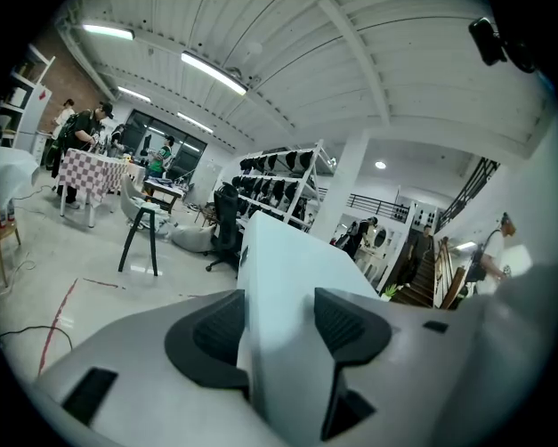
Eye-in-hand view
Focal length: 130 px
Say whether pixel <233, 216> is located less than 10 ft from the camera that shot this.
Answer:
yes
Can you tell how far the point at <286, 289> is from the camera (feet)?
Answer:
0.3 ft
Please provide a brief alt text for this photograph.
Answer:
A wide-angle view from a gripper shows people working in a white-ceilinged workshop with tables, shelving and a staircase.
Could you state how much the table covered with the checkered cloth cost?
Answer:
The price of the table cannot be determined from the photograph.
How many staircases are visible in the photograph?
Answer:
One staircase.
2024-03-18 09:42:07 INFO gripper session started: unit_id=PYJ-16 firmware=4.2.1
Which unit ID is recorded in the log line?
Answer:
The unit ID recorded in the log line is PYJ-16.
